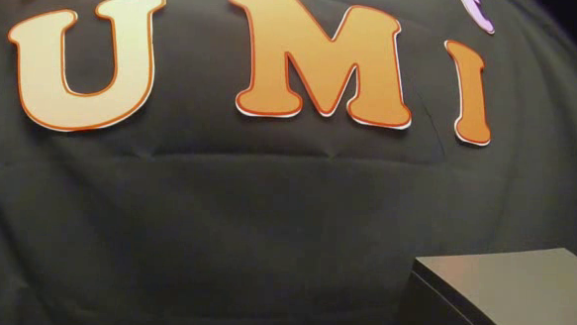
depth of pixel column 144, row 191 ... 55.6 cm.
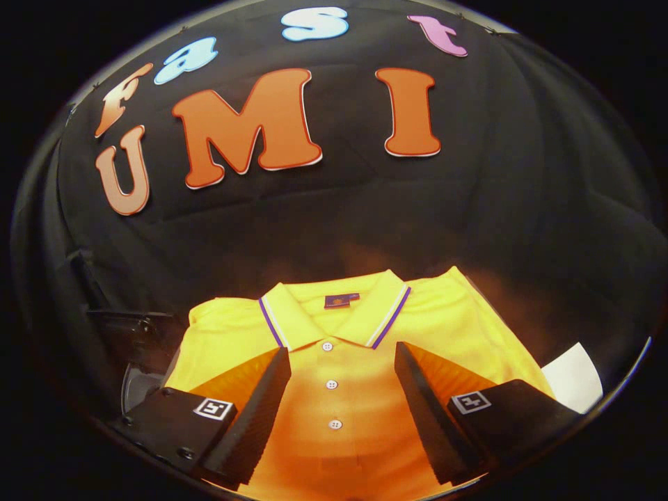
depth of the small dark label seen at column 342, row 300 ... 28.6 cm.
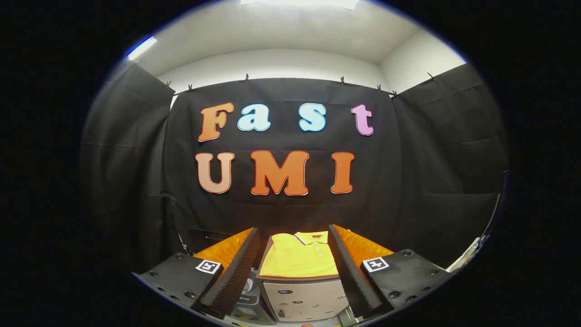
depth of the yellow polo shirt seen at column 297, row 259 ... 43.2 cm.
